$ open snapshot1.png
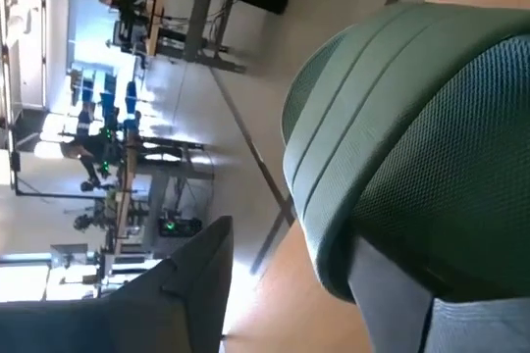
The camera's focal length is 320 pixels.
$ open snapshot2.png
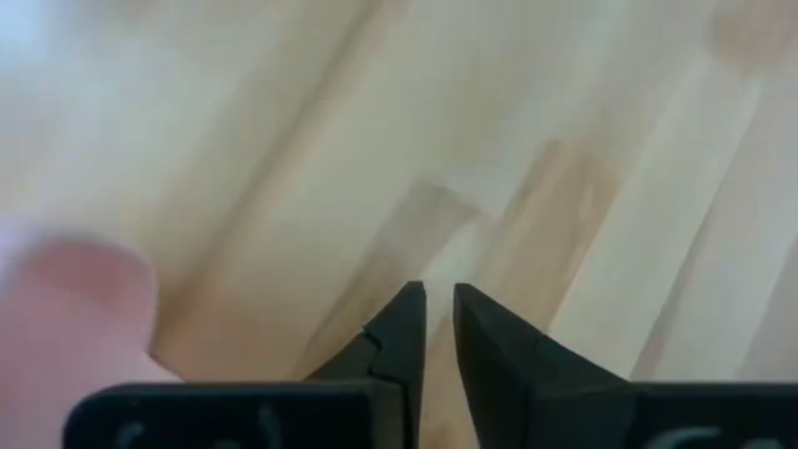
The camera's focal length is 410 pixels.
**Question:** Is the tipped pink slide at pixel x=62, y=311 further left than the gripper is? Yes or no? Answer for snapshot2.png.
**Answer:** Yes

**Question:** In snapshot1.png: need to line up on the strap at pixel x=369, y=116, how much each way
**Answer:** Right 0.7 inches, up 1.6 inches

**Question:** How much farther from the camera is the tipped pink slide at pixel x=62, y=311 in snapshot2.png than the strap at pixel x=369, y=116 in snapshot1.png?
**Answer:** 2.8 inches

